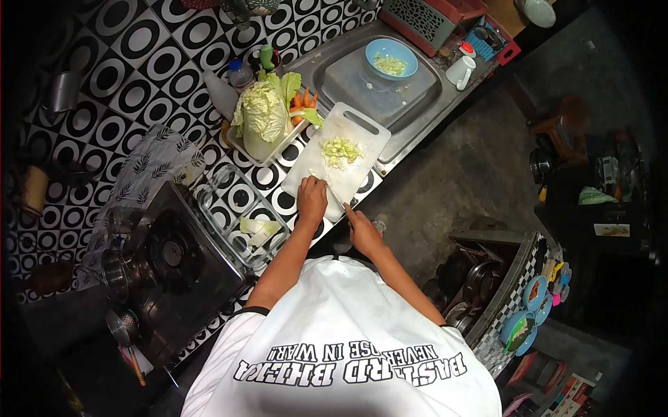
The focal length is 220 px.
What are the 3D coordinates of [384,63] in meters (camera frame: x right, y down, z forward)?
(0.164, -0.484, 0.579)

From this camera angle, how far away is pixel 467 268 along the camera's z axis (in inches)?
49.87

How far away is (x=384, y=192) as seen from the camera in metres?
1.48

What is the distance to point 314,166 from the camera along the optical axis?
1.989 ft

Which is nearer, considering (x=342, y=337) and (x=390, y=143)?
(x=342, y=337)

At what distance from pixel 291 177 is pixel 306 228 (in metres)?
0.18

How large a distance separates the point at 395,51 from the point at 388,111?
250 millimetres

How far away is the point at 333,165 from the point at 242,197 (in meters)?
0.29

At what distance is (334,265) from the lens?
1.493ft

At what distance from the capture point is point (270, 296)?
13.85 inches

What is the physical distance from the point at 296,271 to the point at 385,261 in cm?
20.1

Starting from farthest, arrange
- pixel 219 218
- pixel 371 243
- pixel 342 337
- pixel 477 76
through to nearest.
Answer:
pixel 477 76
pixel 219 218
pixel 371 243
pixel 342 337

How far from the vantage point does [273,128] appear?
1.437ft

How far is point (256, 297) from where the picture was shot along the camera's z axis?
1.133ft

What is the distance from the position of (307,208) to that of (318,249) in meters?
0.85

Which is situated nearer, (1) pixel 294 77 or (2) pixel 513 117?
(1) pixel 294 77

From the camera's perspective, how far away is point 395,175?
1.46 m

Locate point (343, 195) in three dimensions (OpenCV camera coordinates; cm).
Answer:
(2.5, -3.9, 61.6)

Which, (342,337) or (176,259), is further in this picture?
(176,259)

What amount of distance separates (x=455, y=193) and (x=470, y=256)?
496mm

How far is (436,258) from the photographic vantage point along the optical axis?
1450 millimetres

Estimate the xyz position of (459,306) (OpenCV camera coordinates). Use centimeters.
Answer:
(76.8, 59.9, 106.3)

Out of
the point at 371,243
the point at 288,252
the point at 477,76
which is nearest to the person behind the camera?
the point at 288,252
